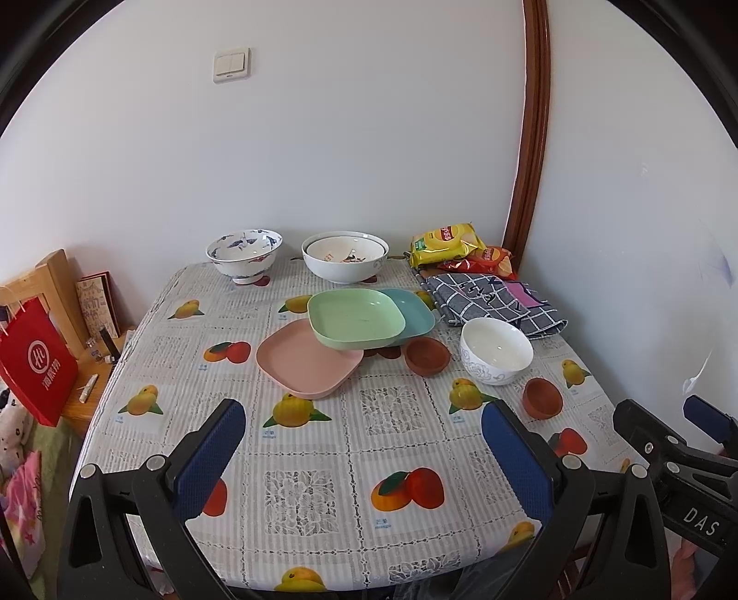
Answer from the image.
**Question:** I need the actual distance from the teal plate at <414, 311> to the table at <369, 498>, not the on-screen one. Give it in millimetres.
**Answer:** 345

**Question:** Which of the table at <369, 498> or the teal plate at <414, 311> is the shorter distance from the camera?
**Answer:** table

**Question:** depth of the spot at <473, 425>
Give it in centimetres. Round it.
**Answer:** 35

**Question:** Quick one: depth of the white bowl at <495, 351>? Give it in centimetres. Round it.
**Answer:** 44

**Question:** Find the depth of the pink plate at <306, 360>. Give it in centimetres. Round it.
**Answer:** 42

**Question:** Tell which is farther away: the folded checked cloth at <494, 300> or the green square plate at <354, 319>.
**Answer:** folded checked cloth

